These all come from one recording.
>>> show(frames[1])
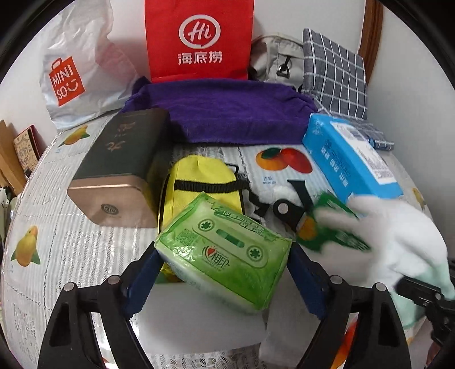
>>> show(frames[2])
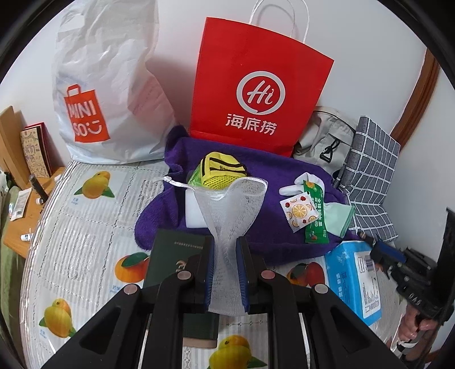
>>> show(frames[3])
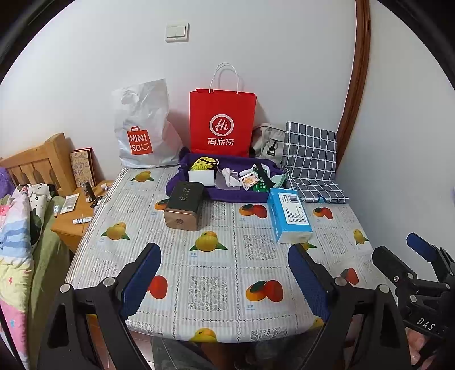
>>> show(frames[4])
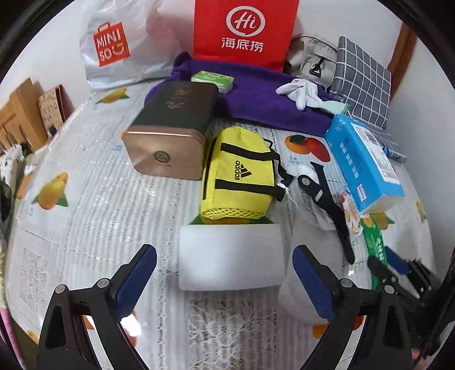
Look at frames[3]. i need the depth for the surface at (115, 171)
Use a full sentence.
In camera coordinates, the surface at (115, 171) has a depth of 79.9 centimetres.
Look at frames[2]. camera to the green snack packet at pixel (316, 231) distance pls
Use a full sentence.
Measured from the camera, the green snack packet at pixel (316, 231) is 28.6 centimetres away.
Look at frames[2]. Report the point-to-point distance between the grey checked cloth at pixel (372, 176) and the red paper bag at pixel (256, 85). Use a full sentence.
The grey checked cloth at pixel (372, 176) and the red paper bag at pixel (256, 85) sit about 36.9 centimetres from each other.
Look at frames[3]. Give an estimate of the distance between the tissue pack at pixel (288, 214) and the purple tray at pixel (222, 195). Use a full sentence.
The 3D distance between the tissue pack at pixel (288, 214) and the purple tray at pixel (222, 195) comes to 19.5 centimetres.
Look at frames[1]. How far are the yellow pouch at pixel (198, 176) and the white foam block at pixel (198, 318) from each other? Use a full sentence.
The Euclidean distance from the yellow pouch at pixel (198, 176) to the white foam block at pixel (198, 318) measures 12.5 centimetres.
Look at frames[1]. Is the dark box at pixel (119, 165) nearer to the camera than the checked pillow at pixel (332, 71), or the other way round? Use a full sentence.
Measured from the camera, the closer of the checked pillow at pixel (332, 71) and the dark box at pixel (119, 165) is the dark box.
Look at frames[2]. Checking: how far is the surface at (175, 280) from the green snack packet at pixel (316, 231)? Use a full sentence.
Taking depth into account, the surface at (175, 280) and the green snack packet at pixel (316, 231) are 28.9 centimetres apart.
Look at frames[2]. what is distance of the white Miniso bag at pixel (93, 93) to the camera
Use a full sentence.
In camera coordinates, the white Miniso bag at pixel (93, 93) has a depth of 15.0 centimetres.
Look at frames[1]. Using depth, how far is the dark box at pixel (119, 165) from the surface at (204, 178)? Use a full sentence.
The surface at (204, 178) lies at a distance from the dark box at pixel (119, 165) of about 7.9 centimetres.
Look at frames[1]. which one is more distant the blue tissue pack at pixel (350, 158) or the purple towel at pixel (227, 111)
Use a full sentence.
Of the blue tissue pack at pixel (350, 158) and the purple towel at pixel (227, 111), the camera is farther from the purple towel.
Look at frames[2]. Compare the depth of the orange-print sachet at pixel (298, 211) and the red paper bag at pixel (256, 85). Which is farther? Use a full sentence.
As for the orange-print sachet at pixel (298, 211) and the red paper bag at pixel (256, 85), the farther away is the orange-print sachet.
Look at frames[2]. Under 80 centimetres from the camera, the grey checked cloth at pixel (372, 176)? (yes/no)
yes
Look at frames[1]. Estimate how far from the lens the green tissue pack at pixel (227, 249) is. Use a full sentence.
The camera is separated from the green tissue pack at pixel (227, 249) by 9.5 centimetres.
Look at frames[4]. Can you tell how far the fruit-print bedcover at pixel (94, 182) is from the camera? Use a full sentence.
The fruit-print bedcover at pixel (94, 182) has a depth from the camera of 17.2 centimetres.
